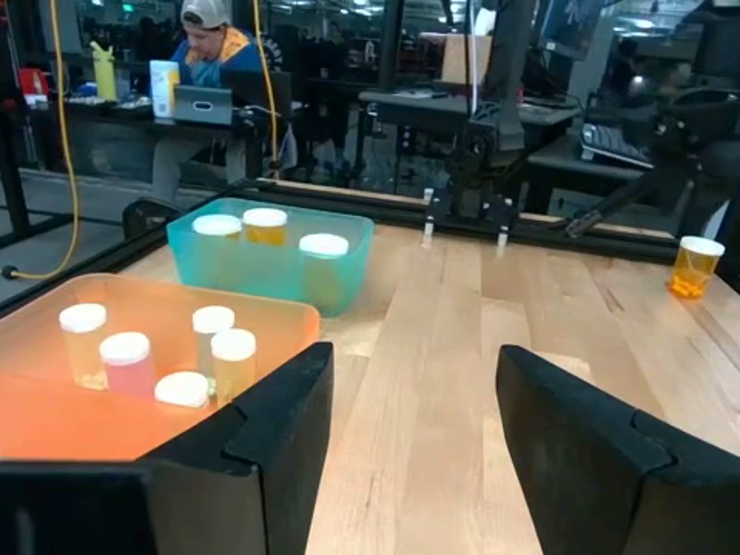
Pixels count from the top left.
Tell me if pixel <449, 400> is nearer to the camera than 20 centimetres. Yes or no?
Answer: No.
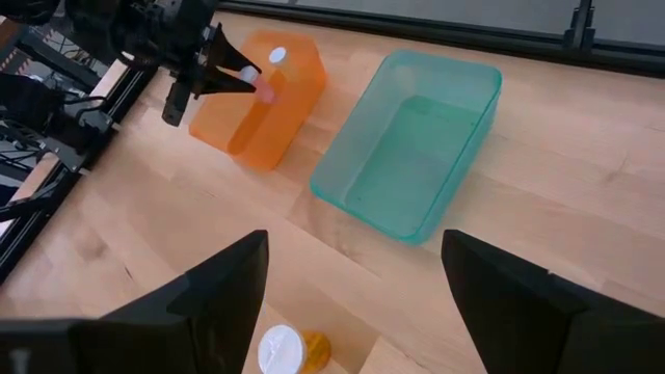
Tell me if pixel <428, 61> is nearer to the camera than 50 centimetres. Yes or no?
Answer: Yes.
